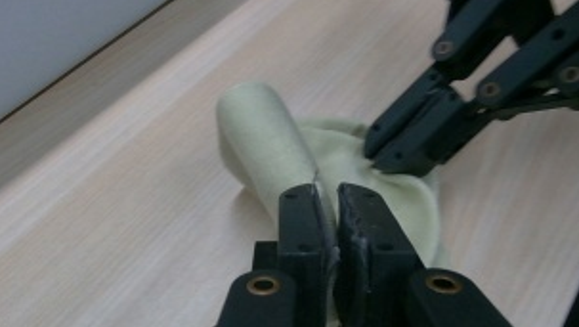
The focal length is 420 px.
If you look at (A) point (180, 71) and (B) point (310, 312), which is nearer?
(B) point (310, 312)

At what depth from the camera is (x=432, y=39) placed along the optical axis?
23.3 cm

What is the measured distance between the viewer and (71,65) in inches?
8.18

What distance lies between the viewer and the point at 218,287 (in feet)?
0.524

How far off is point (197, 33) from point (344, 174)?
127 millimetres

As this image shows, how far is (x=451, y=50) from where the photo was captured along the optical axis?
14.6cm

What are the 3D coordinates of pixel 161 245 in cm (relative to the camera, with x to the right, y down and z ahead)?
(-5.2, 3.4, 16.8)

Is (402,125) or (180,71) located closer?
(402,125)

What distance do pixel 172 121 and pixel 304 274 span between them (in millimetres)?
146

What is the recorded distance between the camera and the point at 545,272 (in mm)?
165

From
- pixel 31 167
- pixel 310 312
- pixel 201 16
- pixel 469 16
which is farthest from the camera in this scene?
pixel 201 16

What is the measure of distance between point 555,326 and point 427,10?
178 millimetres

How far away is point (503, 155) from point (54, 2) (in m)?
0.210

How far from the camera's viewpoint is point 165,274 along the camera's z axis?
162 mm

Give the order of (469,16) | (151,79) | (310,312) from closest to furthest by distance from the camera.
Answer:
(310,312), (469,16), (151,79)

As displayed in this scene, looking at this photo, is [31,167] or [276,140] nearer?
[276,140]

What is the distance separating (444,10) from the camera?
24.5 cm

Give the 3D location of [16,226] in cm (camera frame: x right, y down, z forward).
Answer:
(-11.3, 2.6, 17.1)

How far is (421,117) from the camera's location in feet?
0.492

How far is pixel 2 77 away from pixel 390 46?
0.186 meters

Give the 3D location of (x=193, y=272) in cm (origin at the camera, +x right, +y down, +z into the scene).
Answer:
(-3.8, 4.3, 16.3)

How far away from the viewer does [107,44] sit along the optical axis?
225mm
